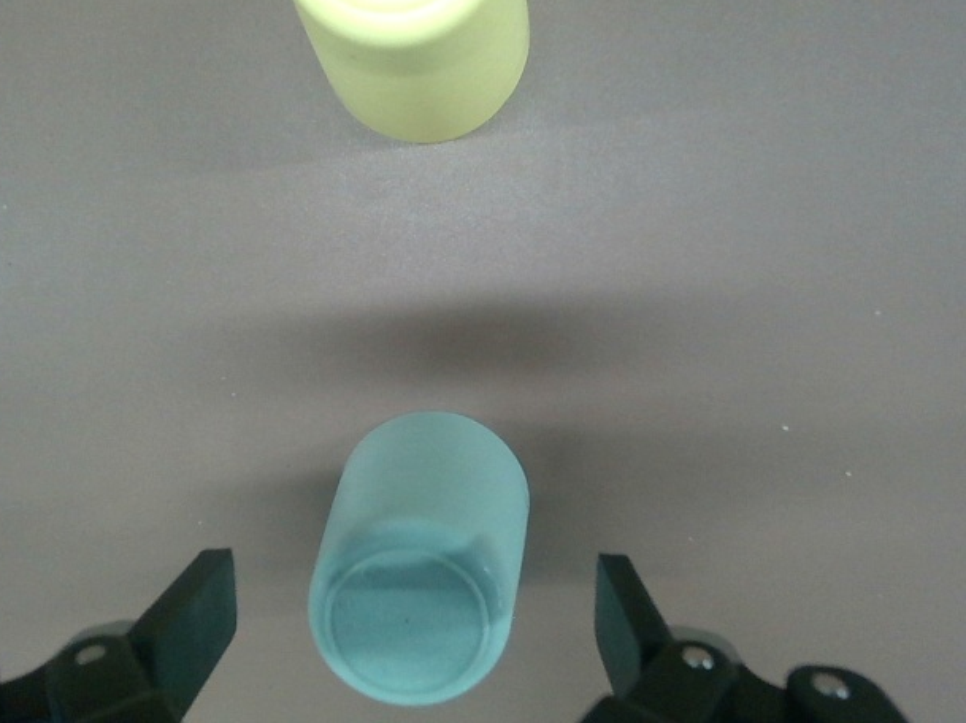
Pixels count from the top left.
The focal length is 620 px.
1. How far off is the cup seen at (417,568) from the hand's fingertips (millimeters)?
about 3 mm
